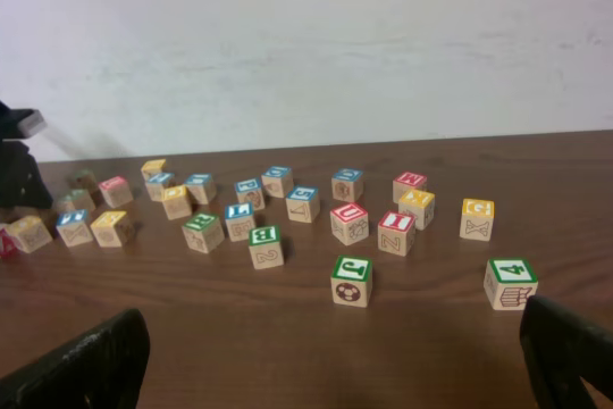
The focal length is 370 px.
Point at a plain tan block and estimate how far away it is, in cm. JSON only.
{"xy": [27, 231], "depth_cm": 42.4}
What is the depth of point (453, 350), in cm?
27.2
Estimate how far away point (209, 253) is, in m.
0.40
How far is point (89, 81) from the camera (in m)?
0.60
